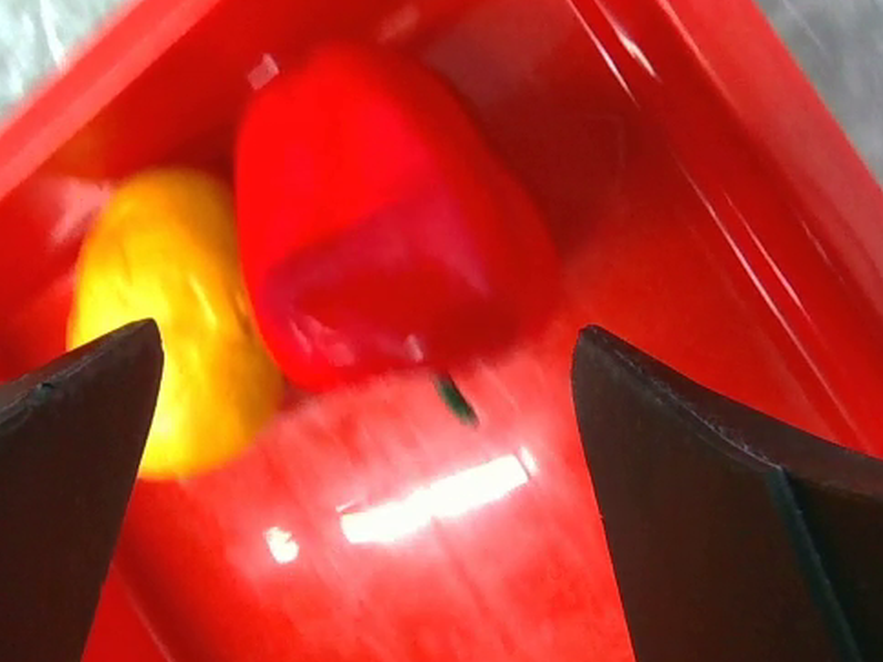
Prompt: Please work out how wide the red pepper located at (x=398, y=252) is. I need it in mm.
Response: Around 67 millimeters, I'd say.

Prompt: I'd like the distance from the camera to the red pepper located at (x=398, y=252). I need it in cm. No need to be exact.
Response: Maybe 16 centimeters.

